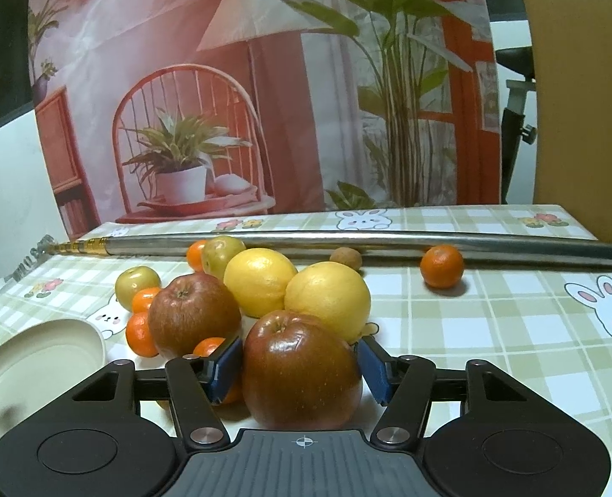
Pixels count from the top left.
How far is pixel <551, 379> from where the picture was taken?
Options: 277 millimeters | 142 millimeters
142 millimeters
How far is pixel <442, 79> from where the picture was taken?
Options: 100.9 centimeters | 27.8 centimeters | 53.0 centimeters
53.0 centimeters
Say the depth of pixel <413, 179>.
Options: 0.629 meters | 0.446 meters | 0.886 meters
0.629 meters
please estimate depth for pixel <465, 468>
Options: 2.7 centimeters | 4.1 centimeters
4.1 centimeters
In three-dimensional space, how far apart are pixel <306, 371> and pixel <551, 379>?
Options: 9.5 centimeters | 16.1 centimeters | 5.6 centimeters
16.1 centimeters
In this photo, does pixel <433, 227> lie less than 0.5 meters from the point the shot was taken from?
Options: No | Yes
Yes
